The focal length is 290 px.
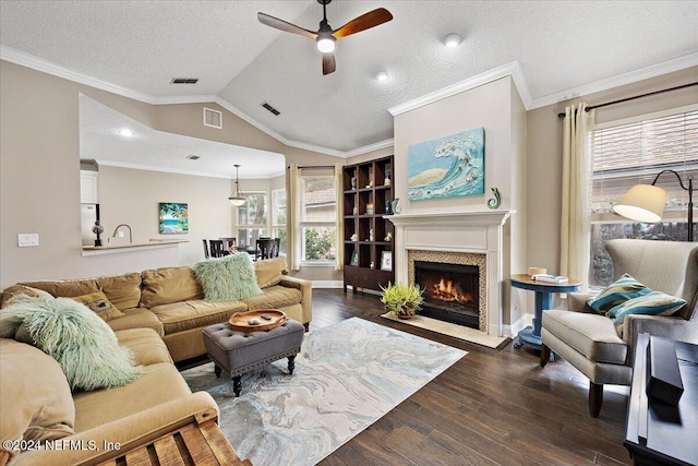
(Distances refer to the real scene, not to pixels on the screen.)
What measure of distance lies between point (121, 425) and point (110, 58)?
3813 mm

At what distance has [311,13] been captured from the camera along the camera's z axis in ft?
10.00

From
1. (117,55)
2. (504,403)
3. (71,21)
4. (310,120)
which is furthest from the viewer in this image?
(310,120)

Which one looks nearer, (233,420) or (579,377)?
(233,420)

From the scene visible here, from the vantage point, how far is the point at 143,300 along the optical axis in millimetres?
2879

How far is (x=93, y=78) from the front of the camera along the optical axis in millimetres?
3488

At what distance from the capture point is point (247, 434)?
1.80 m

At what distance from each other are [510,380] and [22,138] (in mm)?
5200

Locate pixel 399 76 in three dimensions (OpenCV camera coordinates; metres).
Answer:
(0.63, -1.93, 3.62)

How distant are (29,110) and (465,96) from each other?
4.77 m

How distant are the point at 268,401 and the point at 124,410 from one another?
102cm

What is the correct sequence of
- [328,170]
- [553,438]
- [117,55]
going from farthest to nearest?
[328,170], [117,55], [553,438]

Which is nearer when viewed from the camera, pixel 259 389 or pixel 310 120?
pixel 259 389

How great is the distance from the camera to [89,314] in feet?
5.60

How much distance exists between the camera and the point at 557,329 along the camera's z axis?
234 centimetres

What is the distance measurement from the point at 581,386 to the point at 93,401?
3203 millimetres

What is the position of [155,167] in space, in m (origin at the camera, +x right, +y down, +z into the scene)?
(-4.52, -1.53, 6.83)

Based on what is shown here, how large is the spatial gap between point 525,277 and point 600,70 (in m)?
2.32

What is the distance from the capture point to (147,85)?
3924mm

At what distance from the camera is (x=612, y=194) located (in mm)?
3266

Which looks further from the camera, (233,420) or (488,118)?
(488,118)

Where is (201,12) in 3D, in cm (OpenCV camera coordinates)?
(-141, -211, 279)

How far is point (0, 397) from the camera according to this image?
83 centimetres
